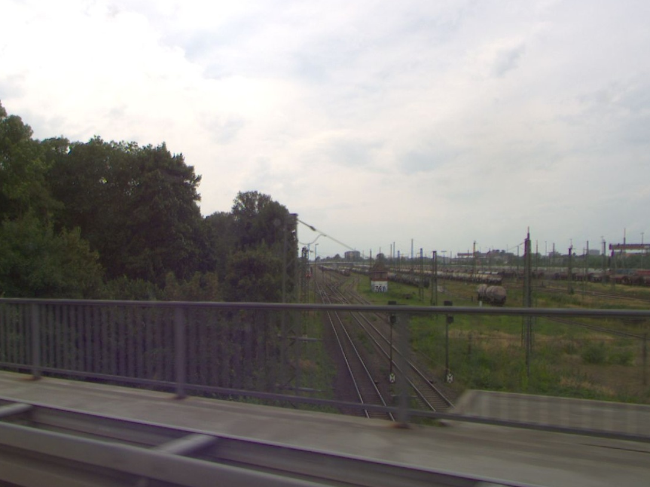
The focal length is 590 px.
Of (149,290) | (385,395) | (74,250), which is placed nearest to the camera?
(74,250)

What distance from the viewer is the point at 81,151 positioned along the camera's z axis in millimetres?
56533

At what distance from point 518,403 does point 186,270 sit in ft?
101

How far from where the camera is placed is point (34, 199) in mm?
54027

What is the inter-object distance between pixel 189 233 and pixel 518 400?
3143 centimetres

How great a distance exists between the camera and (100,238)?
56.5 meters

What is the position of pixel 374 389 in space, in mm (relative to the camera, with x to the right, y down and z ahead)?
(3666, 11037, 46859)

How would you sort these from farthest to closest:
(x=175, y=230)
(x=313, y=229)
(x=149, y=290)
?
(x=175, y=230) → (x=149, y=290) → (x=313, y=229)

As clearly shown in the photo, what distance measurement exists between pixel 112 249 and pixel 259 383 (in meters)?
26.5

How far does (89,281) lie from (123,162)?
86.1ft

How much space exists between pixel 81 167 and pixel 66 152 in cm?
609

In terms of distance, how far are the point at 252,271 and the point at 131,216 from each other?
73.8 ft

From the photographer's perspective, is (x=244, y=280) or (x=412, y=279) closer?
(x=412, y=279)

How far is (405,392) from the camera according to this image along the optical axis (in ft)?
138

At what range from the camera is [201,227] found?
2208 inches

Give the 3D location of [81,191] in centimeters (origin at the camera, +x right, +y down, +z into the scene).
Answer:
(-2458, -514, 5665)

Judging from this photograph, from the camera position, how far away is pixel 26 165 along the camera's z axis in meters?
45.4

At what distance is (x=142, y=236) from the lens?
55.7m

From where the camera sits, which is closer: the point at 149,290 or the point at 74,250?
the point at 74,250

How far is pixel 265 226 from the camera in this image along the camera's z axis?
71282 mm

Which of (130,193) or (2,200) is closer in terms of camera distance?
(2,200)

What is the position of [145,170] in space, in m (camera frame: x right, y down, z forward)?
(-18.63, -7.34, 59.25)

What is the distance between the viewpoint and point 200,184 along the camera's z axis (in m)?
61.3
